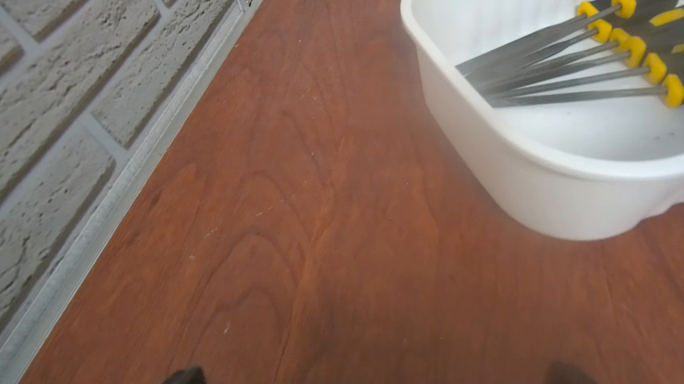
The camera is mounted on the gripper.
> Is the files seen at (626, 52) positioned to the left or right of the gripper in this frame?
Looks like right.
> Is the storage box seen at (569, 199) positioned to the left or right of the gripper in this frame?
Looks like right.
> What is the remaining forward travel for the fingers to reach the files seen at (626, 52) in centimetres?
The files seen at (626, 52) are 18.1 cm ahead.
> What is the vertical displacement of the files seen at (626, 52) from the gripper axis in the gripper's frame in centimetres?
Moving 4.2 cm up aligns it.
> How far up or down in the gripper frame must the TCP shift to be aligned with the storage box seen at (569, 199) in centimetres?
Should be 1.0 cm up.
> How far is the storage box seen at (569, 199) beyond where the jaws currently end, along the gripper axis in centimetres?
Approximately 6.4 cm.
